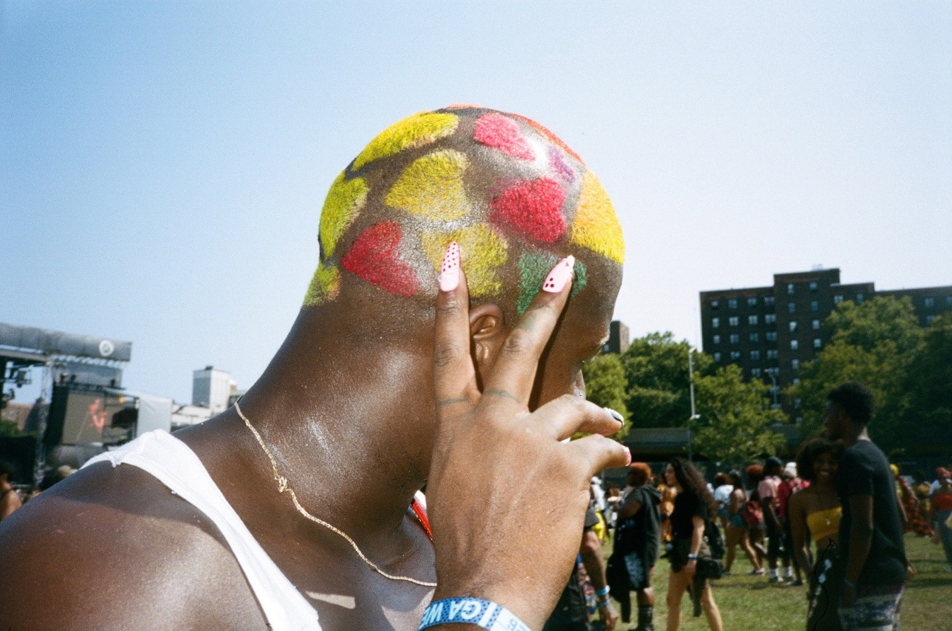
Query: Range to the gold chain necklace? [m] Just the number.
Result: 0.67
Query: How far would I have to move to get from the gold chain necklace @ x=313, y=519 to the point at x=503, y=130 in a straight line? [m] Just the number.
Result: 0.30
Query: What's nearer the camera in this picture, the point at x=428, y=229 or the point at x=489, y=416?
Result: point at x=489, y=416
Query: The point at x=297, y=532 and the point at x=489, y=416: distance? [m] Just the number.
Result: 0.18
Query: please estimate depth for the point at x=297, y=532
[m] Just the number.
Result: 0.66
Query: Quick one: depth of the point at x=503, y=130? [m] Just the number.
Result: 0.73
